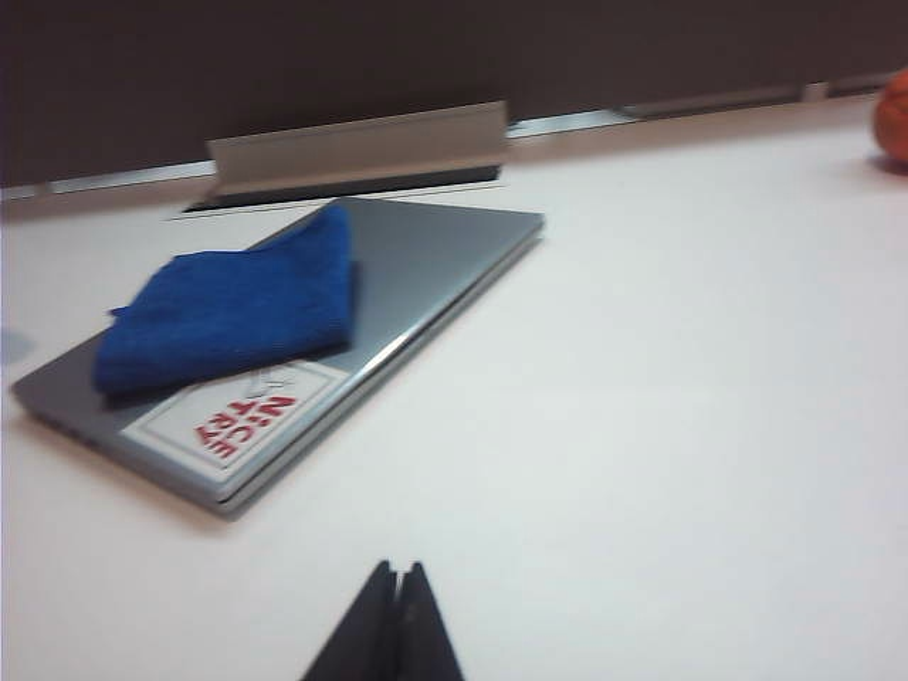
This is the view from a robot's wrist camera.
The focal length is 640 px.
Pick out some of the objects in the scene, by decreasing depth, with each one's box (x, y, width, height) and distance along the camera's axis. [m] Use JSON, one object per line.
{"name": "blue cloth", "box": [94, 206, 258, 190], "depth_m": 0.418}
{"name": "gray laptop", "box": [13, 199, 530, 315], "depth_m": 0.331}

